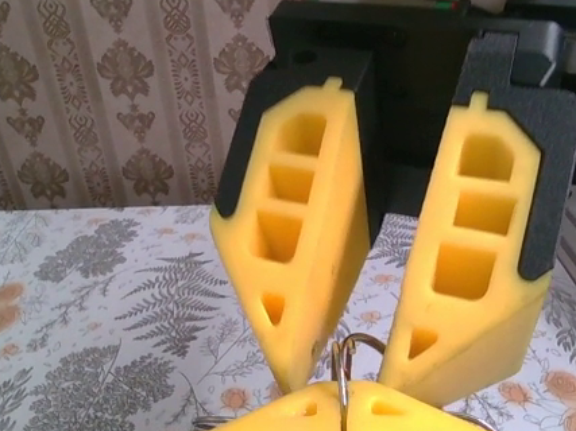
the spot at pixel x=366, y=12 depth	12.5cm
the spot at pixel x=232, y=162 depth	11.9cm
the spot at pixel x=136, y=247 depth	59.0cm
